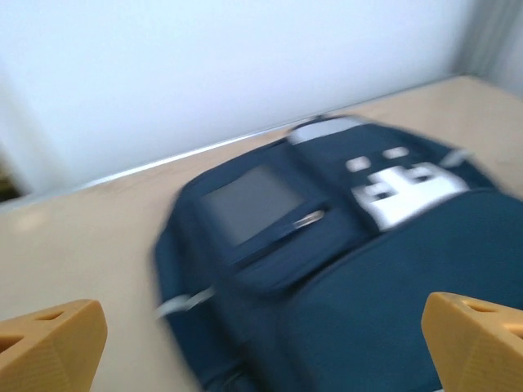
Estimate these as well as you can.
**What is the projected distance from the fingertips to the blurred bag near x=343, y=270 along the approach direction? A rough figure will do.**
130 millimetres.

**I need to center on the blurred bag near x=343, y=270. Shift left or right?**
Right.

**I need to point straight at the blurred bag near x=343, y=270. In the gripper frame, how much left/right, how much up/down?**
66 millimetres right, 93 millimetres down.

